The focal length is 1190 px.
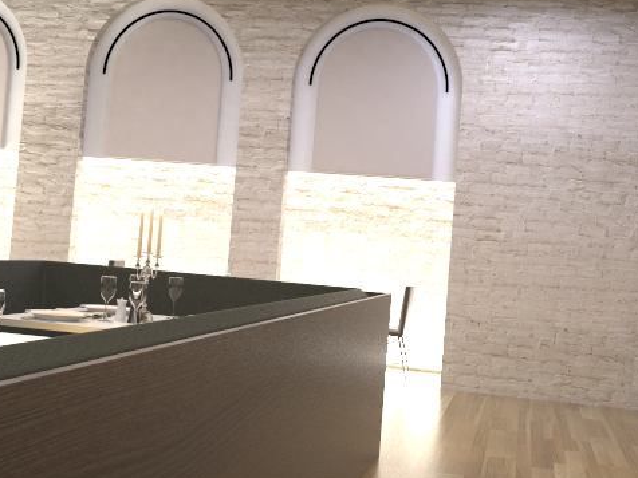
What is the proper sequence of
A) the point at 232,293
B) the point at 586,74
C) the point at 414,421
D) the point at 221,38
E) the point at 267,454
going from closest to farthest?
the point at 267,454
the point at 232,293
the point at 414,421
the point at 586,74
the point at 221,38

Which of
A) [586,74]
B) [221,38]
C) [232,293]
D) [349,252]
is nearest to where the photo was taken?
[232,293]

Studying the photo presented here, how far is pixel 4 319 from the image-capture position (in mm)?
5771

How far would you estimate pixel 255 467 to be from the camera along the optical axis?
3.78m

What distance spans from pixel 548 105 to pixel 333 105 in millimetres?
2031

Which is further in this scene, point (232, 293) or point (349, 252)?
point (349, 252)

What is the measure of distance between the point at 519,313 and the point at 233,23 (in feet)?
12.8

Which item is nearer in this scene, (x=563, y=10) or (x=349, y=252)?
(x=563, y=10)

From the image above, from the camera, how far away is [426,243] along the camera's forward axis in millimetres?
12652

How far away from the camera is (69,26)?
1181 cm

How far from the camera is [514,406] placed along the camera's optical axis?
1029 cm

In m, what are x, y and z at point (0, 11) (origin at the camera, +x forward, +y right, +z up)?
(12.08, -3.29, 2.35)

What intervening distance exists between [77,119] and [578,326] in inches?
206

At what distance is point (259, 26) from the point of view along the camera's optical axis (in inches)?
452

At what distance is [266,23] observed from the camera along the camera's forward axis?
1146 centimetres

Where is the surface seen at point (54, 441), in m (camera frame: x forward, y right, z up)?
(2.10, -0.47, -0.36)

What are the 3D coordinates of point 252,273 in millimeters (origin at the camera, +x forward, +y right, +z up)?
(11438, -641, -332)

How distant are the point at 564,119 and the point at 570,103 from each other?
16 cm

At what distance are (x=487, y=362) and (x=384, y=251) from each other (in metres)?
2.13

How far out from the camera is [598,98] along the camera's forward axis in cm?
1092

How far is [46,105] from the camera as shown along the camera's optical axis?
11.8 m

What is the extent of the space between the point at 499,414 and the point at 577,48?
11.6ft
